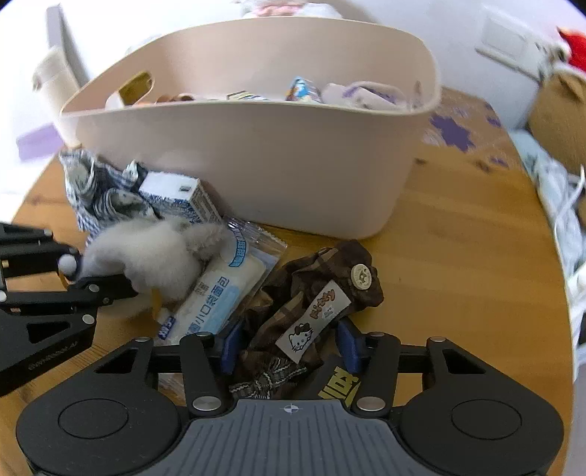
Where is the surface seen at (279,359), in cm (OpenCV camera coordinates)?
(-0.6, 5.5, 11.9)

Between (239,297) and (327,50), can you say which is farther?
(327,50)

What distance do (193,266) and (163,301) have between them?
0.104 feet

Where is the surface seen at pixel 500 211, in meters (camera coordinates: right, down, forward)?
(0.204, -0.031, 0.217)

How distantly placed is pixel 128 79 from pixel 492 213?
39.9 centimetres

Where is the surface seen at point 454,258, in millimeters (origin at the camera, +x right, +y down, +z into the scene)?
(129, 15, 195)

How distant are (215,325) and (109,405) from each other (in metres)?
0.117

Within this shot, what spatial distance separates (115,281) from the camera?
0.142 meters

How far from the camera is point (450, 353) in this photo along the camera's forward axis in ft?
0.246

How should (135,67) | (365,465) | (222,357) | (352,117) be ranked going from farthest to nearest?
1. (135,67)
2. (352,117)
3. (222,357)
4. (365,465)

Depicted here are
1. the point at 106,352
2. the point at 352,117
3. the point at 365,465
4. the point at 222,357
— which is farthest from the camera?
the point at 106,352

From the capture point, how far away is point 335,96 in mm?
226

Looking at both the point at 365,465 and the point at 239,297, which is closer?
the point at 365,465

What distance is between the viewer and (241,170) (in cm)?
16.3

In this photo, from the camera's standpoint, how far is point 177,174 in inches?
6.83

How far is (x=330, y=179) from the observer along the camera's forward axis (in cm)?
15.4

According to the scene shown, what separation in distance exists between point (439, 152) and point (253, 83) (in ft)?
0.762

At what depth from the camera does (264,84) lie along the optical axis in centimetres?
30.2

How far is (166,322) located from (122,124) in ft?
0.433

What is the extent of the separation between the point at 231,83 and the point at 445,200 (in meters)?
0.279

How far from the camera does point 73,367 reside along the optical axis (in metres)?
0.161

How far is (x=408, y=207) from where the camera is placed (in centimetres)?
22.5

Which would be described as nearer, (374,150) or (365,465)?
(365,465)
